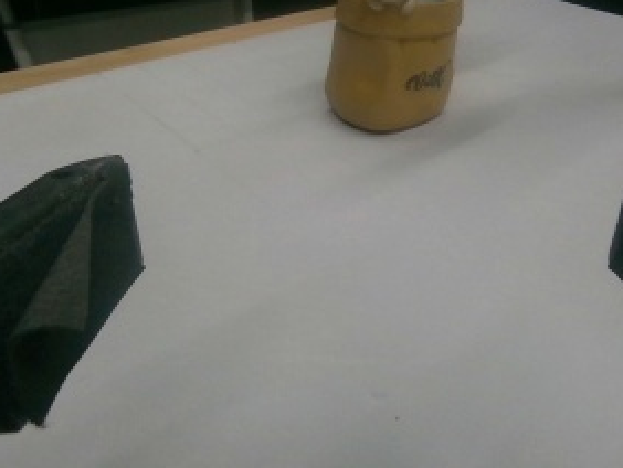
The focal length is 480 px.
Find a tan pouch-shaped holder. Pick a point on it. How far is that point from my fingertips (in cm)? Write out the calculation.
Where the fingertips would meet: at (373, 183), depth ≈ 10.8 cm
Tan pouch-shaped holder: at (387, 80), depth ≈ 27.9 cm
Ahead = object depth - fingertip depth = 27.9 - 10.8 = 17.1 cm
Right of the fingertips ≈ 1.6 cm
Down from the fingertips ≈ -6.7 cm
Total distance = sqrt(ahead^2 + right^2 + down^2) = sqrt(17.1^2 + 1.6^2 + (-6.7)^2) = 18.4 cm
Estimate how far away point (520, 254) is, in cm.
21.7
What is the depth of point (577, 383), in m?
0.164
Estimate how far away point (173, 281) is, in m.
0.194
